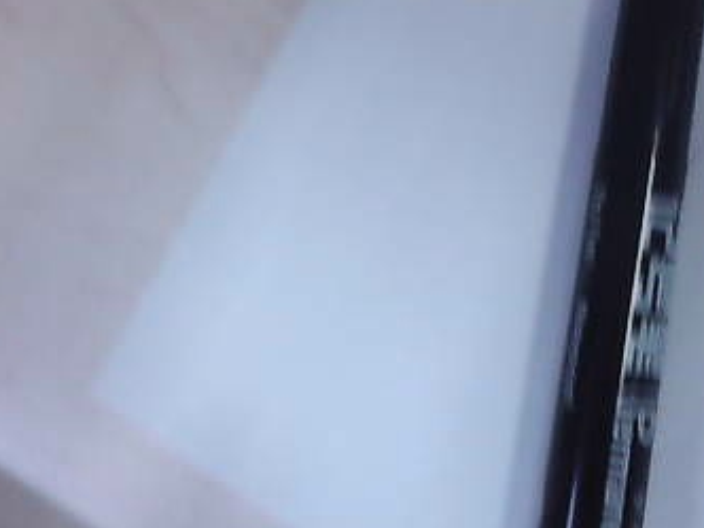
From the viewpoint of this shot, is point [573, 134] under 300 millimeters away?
Yes
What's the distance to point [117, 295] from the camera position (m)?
0.205 meters
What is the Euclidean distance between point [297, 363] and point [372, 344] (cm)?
1.6 centimeters
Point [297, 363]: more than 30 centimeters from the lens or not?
No
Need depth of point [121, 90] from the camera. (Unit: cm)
20.7 centimeters
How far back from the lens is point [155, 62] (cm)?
20.5 centimeters
